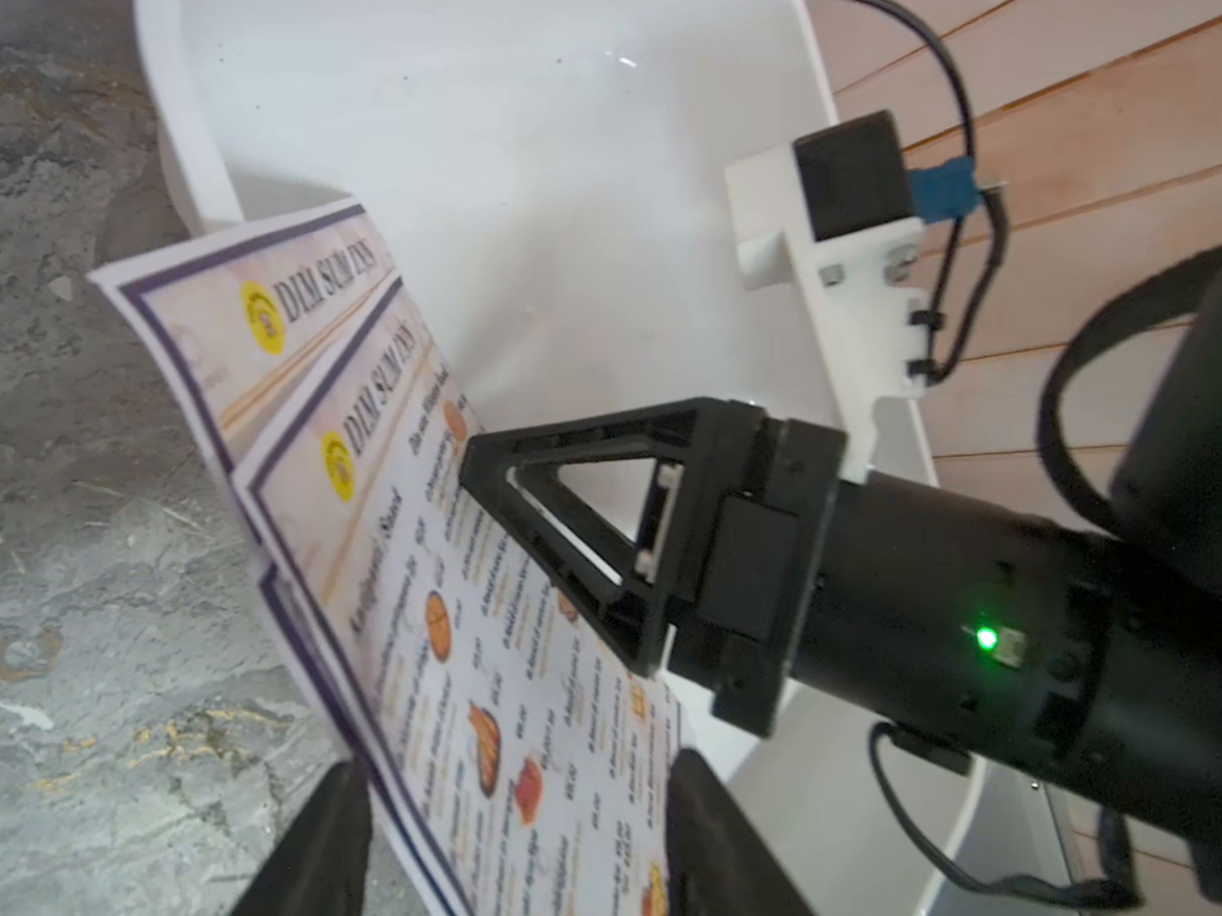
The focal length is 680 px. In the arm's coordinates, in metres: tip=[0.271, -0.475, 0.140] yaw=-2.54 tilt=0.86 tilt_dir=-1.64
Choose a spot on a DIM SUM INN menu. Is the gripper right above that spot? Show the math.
DIM SUM INN menu: pixel (509, 743)
Where the gripper would land: (404, 723)
Error right in the image ≈ 0.039 m
Error up in the image ≈ -0.015 m
Image right, in the arm's axes = (cos(yaw), sin(yaw)) = (cos(-2.54), sin(-2.54)) = (-0.824, -0.566)
Image up, in the arm's axes = (-sin(yaw), cos(yaw)) = (0.566, -0.824)
Move = error right × image right + error up × image up = 0.039 × (-0.824, -0.566) + (-0.015) × (0.566, -0.824) = (-0.041, -0.010) m
Goal = tip + move = (0.271, -0.475) + (-0.041, -0.010) = (0.230, -0.485) m
Distance to move = √((-0.041)² + (-0.010)²) = 0.042 m
Lined up (within 0.02 m)? 0.042 ≥ 0.02, so no
